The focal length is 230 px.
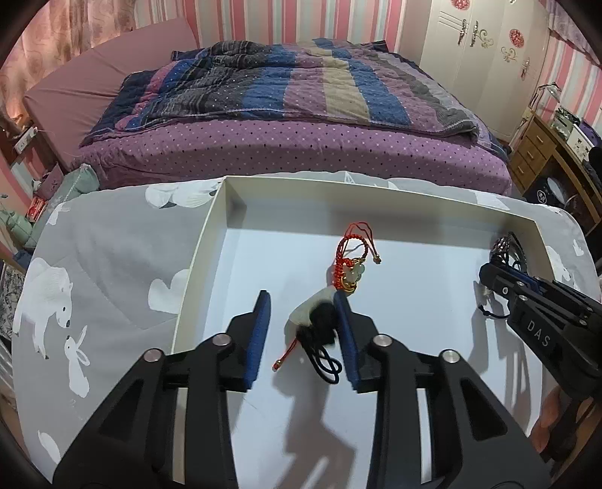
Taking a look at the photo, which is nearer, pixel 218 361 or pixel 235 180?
pixel 218 361

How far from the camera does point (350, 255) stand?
0.171m

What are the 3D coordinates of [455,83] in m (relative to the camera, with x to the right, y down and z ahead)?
(1.497, -1.514, 1.485)

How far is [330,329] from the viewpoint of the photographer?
0.409 feet

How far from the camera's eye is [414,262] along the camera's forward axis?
0.171 meters

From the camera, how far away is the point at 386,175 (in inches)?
32.32

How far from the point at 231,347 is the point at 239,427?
8.2 centimetres

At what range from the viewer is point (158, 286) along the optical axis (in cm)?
15.0

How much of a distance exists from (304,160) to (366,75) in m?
0.752

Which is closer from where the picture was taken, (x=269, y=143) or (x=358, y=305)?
(x=358, y=305)

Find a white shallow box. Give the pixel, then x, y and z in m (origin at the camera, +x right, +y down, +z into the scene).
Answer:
(211, 241), at (-0.061, 0.001, 0.151)

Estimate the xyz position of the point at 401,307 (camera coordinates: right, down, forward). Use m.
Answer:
(0.072, 0.049, 0.151)

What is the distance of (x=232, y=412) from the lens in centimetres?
11.0

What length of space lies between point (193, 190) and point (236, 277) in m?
0.101

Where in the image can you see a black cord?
(314, 320)

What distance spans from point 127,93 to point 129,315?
4.726 ft

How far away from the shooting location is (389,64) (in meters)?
1.275

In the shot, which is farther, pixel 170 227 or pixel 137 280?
pixel 170 227

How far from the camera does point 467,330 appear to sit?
5.50 inches
